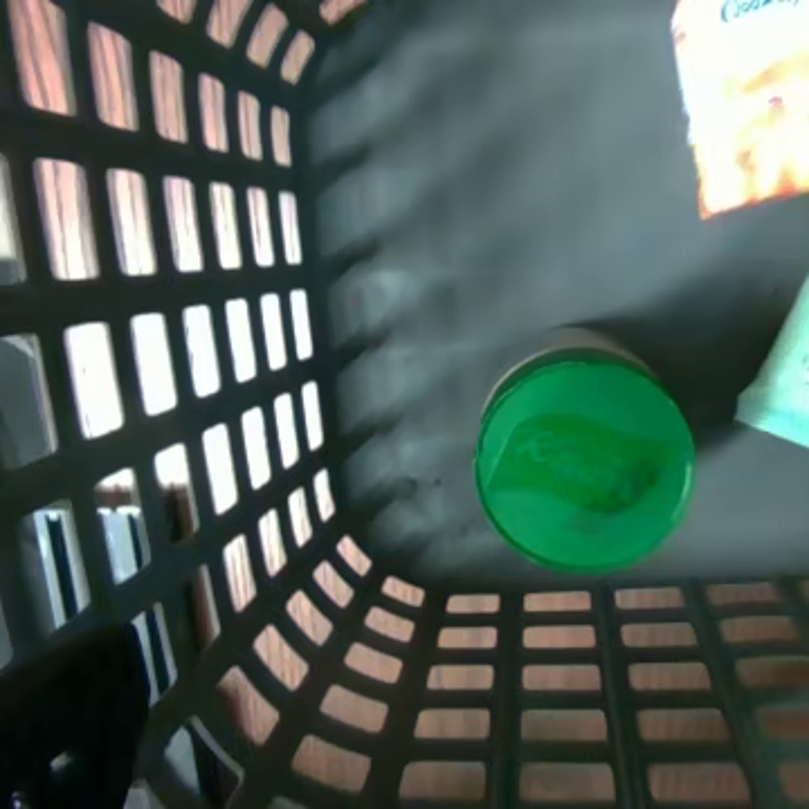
Input: Which side edge of the image, right or left, would the basket located at (108, 360) reach if pushed sideways along the longest route out?
Output: right
Input: To tow the green lid toward the nearer side edge of the picture, do you pull it left?
Output: no
